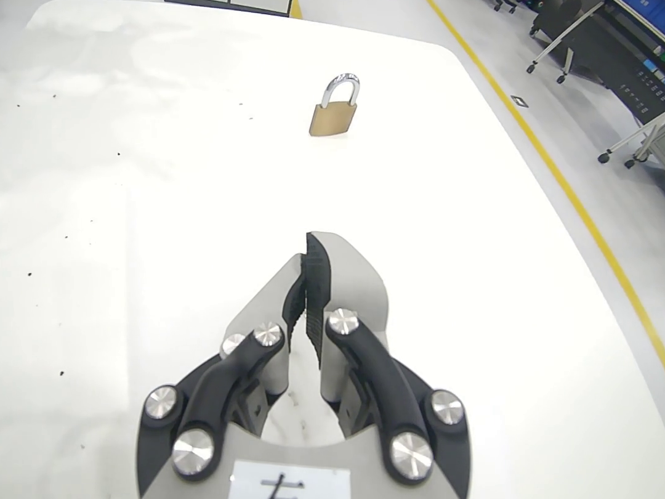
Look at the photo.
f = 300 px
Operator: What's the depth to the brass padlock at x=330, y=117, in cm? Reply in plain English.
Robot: The z-distance from the camera to the brass padlock at x=330, y=117 is 29.7 cm.
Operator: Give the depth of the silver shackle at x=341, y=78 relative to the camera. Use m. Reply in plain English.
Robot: Along the camera's viewing axis, the silver shackle at x=341, y=78 is 0.265 m out.
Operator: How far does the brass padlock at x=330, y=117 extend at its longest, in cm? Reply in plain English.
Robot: Measured end to end, the brass padlock at x=330, y=117 is approximately 6.0 cm.
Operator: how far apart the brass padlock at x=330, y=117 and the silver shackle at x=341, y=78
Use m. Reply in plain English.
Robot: Between the brass padlock at x=330, y=117 and the silver shackle at x=341, y=78, the distance is 0.039 m.
